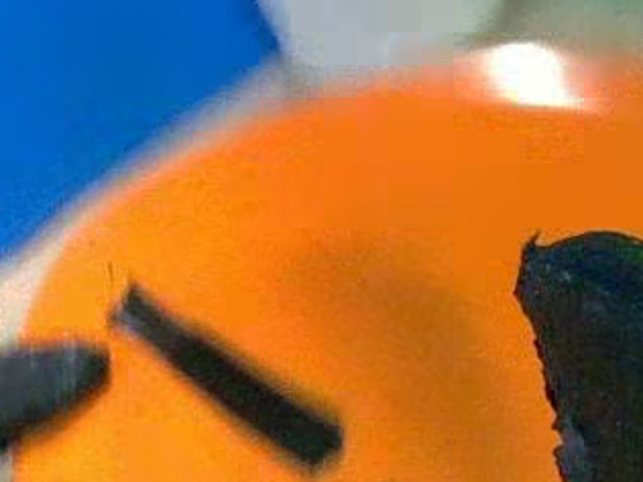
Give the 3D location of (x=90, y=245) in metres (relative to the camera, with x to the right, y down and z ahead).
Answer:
(-0.081, 0.002, 0.282)

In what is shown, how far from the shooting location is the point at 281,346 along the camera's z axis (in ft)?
0.85

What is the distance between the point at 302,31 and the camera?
14.46 inches

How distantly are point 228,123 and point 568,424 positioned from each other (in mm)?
332

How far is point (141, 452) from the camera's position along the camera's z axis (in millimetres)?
256

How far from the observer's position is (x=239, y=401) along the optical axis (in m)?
0.25

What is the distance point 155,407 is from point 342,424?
6.4cm

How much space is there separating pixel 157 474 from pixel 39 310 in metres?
0.07

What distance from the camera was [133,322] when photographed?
27.5 cm

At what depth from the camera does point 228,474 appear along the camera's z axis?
0.24 meters

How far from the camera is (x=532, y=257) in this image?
0.10 m

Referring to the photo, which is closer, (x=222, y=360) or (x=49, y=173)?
(x=222, y=360)

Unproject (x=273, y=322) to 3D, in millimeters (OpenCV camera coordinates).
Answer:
(-16, 26, 267)

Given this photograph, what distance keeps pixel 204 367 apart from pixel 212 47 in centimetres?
20.3

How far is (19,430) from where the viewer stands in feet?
0.81

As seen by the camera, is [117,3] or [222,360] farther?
[117,3]

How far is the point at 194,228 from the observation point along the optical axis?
0.28 metres

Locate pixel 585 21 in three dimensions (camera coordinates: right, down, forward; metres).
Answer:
(0.105, -0.089, 0.348)

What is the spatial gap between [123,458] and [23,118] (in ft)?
0.67

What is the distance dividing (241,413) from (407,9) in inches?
7.19
